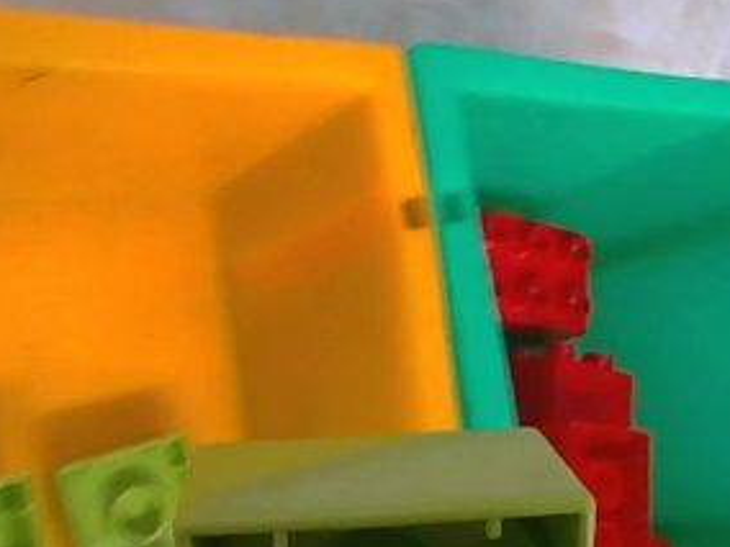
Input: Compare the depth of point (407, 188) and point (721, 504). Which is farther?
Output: point (721, 504)
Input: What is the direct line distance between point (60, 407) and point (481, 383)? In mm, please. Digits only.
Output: 99
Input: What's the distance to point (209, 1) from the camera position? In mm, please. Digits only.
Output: 283
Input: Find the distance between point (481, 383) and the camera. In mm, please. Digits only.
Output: 206
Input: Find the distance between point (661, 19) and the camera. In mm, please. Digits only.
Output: 391
